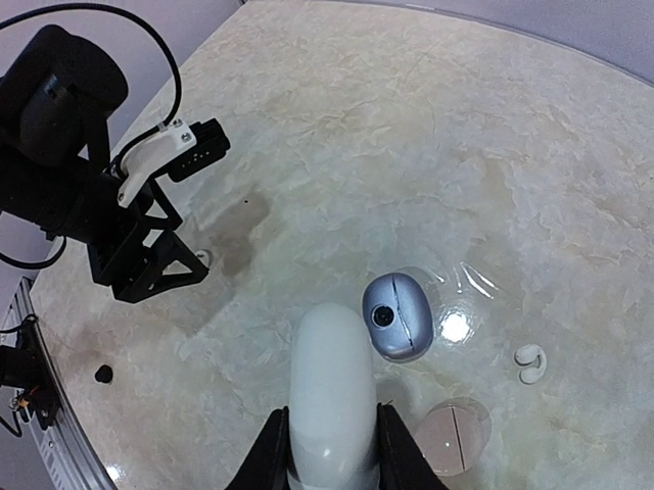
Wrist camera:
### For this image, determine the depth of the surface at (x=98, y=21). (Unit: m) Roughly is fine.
about 0.42 m

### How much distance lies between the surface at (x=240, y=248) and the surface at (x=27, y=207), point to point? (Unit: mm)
about 202 mm

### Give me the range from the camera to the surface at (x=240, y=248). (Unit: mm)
about 333 mm

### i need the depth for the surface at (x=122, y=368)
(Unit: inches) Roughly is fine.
about 13 in

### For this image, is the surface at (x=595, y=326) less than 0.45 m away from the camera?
yes

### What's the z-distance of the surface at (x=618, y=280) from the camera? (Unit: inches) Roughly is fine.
about 8 in

